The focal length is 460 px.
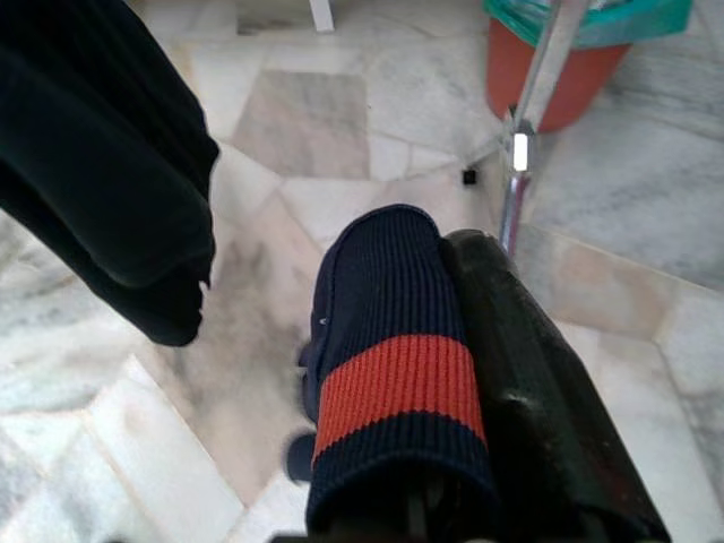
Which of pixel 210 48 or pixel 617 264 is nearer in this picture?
pixel 617 264

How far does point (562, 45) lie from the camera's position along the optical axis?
0.35 meters

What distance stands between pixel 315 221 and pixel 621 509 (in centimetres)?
77.7

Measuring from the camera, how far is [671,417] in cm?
66.1

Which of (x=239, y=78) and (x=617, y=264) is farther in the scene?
(x=239, y=78)

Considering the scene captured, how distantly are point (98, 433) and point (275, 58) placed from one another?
0.80 metres

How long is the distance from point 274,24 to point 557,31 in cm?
85.1

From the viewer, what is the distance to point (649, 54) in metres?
0.91

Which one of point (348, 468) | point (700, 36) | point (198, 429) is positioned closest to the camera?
point (348, 468)

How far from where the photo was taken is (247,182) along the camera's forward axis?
87.4 centimetres

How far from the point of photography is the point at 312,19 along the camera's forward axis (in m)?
1.02

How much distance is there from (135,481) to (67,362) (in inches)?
9.53

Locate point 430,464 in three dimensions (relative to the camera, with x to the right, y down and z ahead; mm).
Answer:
(12, 34, 78)

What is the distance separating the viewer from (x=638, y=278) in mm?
744

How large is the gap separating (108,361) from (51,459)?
16.6 centimetres

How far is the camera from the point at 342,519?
7.8 centimetres

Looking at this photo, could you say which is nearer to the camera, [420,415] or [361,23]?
[420,415]

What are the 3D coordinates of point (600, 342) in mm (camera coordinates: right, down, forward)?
(368, 118, 709)

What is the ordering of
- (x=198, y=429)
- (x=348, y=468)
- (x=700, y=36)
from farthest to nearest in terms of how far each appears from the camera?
1. (x=700, y=36)
2. (x=198, y=429)
3. (x=348, y=468)

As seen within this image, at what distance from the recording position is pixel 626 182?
32.18 inches

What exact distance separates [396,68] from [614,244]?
541 millimetres

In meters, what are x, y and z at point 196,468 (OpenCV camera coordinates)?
(-0.254, 0.308, 0.694)

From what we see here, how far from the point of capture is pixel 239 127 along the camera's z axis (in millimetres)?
924
